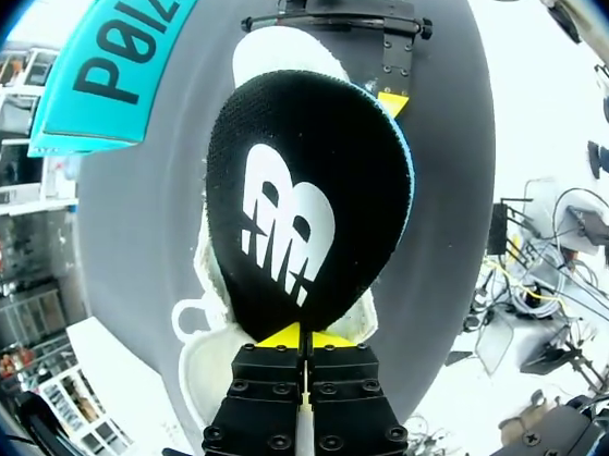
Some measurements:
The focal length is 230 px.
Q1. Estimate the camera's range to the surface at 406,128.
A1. About 16.1 centimetres

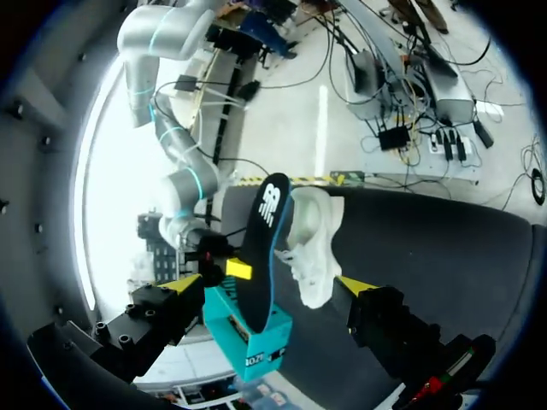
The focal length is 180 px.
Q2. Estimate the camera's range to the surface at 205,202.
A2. About 318.6 centimetres

